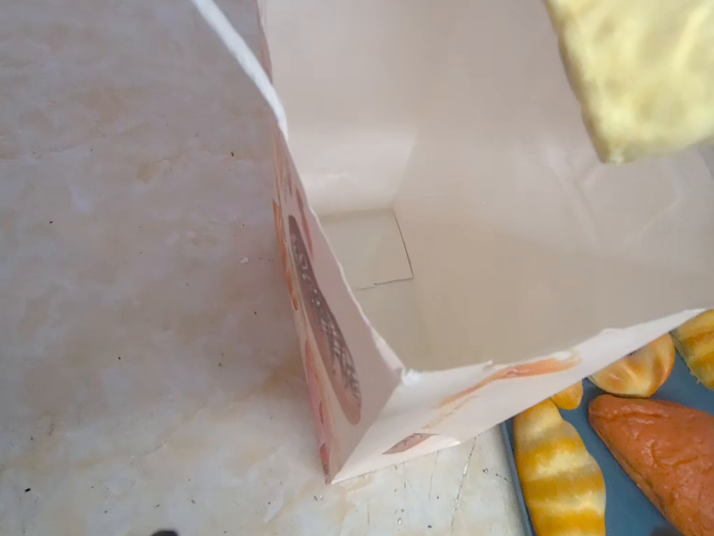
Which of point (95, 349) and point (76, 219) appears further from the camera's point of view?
point (76, 219)

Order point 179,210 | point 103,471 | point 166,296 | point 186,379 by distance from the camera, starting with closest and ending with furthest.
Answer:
point 103,471 → point 186,379 → point 166,296 → point 179,210

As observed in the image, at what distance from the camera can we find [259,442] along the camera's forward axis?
1.117 ft

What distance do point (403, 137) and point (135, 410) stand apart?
0.862 feet

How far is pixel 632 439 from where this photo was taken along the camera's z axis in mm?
342

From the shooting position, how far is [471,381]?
0.420 ft

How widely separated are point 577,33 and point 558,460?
1.041 ft

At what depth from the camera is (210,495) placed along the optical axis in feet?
1.058

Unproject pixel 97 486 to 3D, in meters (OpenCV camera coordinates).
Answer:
(-0.162, 0.131, 0.316)

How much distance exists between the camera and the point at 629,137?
8.5 cm

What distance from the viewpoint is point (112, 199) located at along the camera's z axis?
408 millimetres

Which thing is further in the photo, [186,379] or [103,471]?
[186,379]

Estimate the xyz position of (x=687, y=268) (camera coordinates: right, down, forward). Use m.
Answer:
(0.111, 0.000, 0.145)

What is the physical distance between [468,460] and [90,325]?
0.294 m

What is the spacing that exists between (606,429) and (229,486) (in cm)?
29.1

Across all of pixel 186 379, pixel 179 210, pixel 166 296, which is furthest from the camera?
pixel 179 210

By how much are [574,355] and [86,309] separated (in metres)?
0.344

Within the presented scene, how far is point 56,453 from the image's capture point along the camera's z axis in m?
0.322

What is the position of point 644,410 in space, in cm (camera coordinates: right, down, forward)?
(23.7, 10.9, 35.5)

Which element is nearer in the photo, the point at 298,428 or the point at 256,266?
the point at 298,428

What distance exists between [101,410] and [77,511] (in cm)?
5.8

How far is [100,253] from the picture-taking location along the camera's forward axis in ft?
1.265

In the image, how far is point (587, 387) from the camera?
38.8cm
